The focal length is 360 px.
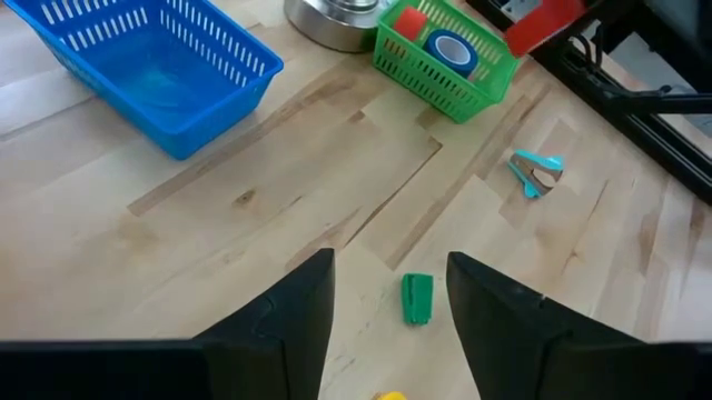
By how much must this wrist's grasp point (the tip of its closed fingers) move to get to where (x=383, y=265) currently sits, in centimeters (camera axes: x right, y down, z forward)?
(1.0, 3.2, 19.3)

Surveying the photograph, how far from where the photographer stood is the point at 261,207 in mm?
291

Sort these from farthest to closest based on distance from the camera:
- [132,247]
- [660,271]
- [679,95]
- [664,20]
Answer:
[664,20] → [679,95] → [660,271] → [132,247]

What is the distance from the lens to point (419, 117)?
1.322 ft

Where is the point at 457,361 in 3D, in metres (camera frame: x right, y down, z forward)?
(0.078, 0.125, 0.285)

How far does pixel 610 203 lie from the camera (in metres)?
0.46

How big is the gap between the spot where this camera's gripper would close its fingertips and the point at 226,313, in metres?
0.18

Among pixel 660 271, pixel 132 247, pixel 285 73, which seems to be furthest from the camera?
pixel 660 271

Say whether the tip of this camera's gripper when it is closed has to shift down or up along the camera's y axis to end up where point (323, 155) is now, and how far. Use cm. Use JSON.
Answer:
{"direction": "up", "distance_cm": 6.5}

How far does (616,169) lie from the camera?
0.50m

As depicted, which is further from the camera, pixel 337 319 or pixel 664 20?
pixel 664 20

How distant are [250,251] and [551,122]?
0.44 m

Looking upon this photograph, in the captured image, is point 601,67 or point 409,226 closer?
point 409,226

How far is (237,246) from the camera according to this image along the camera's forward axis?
0.27m

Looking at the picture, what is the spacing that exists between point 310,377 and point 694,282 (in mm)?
561

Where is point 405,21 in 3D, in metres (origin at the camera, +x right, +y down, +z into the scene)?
(0.048, -0.190, 0.371)

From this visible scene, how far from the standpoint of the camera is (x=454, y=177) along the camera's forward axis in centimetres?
37.7

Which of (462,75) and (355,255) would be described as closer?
(355,255)

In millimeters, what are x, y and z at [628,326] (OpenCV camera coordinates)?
(280, 126, 370)

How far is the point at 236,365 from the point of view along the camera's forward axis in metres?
0.04

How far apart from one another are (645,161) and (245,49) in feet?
1.91

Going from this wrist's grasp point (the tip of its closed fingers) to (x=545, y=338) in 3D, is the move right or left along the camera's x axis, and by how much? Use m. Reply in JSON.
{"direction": "right", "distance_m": 0.021}

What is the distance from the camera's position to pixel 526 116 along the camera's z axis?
47.9 centimetres

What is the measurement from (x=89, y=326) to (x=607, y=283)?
0.47 metres

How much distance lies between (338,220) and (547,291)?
0.22m

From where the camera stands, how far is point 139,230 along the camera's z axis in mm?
252

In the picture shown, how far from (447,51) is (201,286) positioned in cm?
33.9
